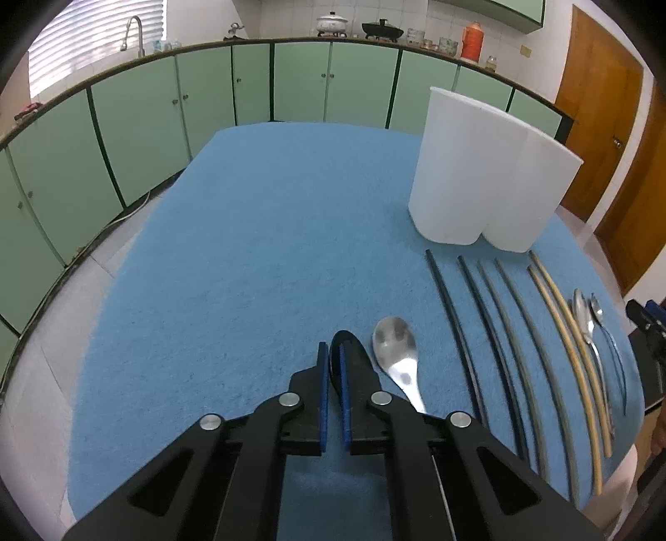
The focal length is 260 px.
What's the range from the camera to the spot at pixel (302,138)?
31.9 centimetres
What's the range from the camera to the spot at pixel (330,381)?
12.3 centimetres
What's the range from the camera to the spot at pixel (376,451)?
6.5 centimetres
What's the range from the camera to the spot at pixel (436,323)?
15.2 centimetres
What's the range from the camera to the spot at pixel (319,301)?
15.6 centimetres
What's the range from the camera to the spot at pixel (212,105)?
111.9 centimetres
